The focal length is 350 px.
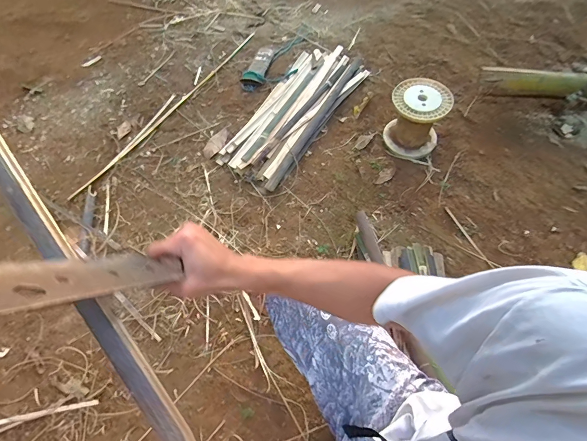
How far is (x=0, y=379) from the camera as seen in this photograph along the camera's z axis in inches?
33.26

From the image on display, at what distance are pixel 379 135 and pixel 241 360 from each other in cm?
98.0

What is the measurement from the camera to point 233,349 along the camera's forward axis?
0.888 metres

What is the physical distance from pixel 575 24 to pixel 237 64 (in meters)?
2.046

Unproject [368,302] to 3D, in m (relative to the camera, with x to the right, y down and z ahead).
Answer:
(0.097, 0.106, 0.448)

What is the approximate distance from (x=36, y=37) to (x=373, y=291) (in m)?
2.143

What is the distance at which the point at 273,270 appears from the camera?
1.479 feet

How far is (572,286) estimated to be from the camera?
23.1 centimetres

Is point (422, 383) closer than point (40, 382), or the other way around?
point (422, 383)

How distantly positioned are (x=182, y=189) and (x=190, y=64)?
2.457 ft

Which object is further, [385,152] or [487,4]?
[487,4]

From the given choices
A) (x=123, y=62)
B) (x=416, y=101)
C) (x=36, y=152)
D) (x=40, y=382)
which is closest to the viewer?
(x=40, y=382)

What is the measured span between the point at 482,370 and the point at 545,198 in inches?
46.15

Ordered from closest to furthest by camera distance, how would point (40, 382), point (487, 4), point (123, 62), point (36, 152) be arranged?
point (40, 382)
point (36, 152)
point (123, 62)
point (487, 4)

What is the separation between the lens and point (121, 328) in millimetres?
319

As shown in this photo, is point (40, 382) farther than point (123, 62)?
No

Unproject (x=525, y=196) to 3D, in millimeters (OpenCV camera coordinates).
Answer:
(796, -83, 1191)

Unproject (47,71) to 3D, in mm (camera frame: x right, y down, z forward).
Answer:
(-1130, -684, 1595)

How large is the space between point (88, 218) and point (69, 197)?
0.427 ft

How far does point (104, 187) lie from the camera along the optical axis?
120.6 centimetres

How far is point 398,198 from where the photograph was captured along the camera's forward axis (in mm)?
1188

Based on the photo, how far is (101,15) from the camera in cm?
191.7

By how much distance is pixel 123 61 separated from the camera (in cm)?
161.5
